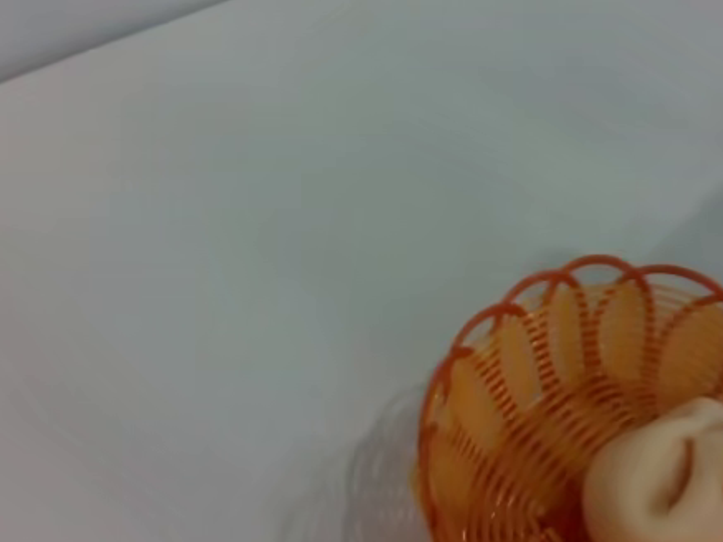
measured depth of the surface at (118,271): 445 mm.
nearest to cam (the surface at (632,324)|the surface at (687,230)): The surface at (632,324).
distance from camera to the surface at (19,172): 482 mm.
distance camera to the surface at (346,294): 450 mm.
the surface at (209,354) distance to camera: 419 mm.
